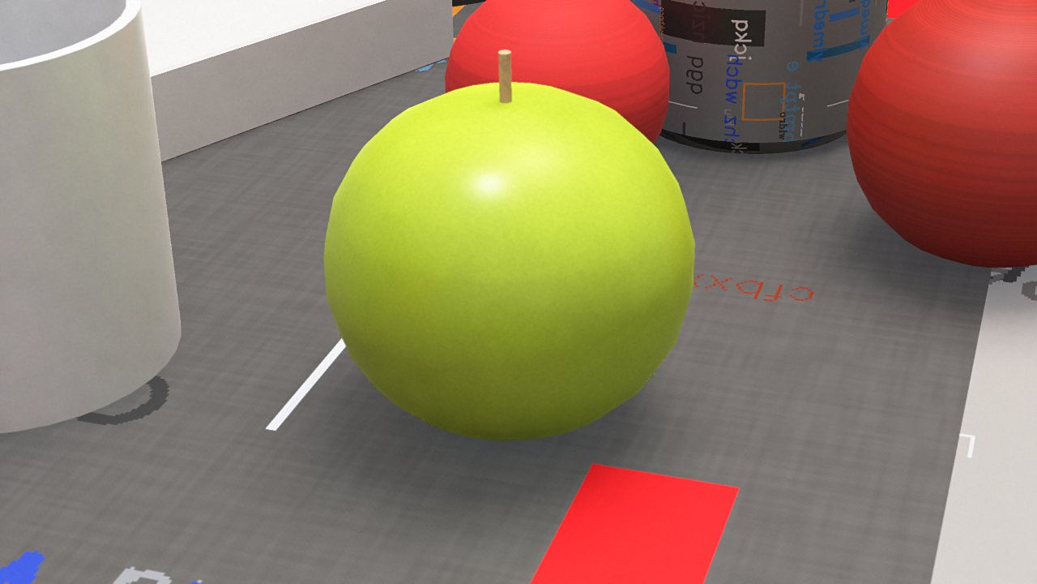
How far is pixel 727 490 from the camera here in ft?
1.139

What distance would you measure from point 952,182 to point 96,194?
0.623 feet

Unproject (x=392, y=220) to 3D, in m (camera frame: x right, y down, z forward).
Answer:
(-0.024, -0.014, 0.331)

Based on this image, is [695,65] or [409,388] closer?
[409,388]

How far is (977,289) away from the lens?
1.381ft

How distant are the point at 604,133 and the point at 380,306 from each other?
55mm

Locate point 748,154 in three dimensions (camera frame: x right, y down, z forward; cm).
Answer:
(6.5, -3.9, 49.5)

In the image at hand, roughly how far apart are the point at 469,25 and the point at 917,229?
0.421 feet

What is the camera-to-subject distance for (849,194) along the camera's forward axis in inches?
18.52

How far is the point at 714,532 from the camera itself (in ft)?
1.098

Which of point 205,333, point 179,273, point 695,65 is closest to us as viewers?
point 205,333

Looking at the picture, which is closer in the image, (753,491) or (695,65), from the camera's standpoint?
(753,491)

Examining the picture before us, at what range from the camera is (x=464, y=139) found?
1.093 feet

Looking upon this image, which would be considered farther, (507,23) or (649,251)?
(507,23)

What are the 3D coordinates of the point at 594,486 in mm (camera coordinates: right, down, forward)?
(15, 39, 349)

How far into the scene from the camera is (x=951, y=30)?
0.401 meters

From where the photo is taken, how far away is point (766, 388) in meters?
0.382

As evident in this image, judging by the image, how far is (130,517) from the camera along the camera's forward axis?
34.2 cm

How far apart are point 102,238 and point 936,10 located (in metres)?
0.198

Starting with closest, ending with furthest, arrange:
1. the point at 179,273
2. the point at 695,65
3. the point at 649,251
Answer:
the point at 649,251 < the point at 179,273 < the point at 695,65

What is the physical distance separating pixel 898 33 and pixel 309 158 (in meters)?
0.174

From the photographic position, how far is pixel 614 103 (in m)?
0.443

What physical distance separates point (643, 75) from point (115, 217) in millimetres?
147
